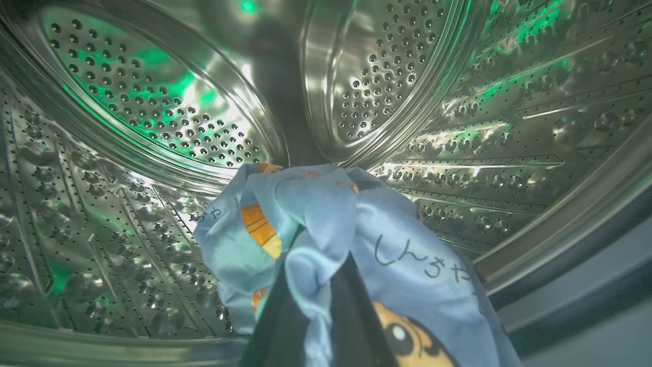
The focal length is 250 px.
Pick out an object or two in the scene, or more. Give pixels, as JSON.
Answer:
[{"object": "drum", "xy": [153, 128]}]

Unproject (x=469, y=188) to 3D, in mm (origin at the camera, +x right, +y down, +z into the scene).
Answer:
(147, 11, 252)

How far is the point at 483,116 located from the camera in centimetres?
25.5

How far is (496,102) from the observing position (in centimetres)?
24.2

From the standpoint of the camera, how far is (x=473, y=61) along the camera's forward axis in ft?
0.870

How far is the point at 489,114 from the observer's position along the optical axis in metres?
0.249

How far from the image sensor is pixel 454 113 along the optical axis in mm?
286

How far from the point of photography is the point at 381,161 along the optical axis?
0.350 metres

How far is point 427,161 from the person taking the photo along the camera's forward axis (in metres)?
0.299

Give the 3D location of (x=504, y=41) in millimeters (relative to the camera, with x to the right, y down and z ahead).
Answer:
(173, -133, 232)

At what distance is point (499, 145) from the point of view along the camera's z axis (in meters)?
0.235

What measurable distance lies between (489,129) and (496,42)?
0.087m
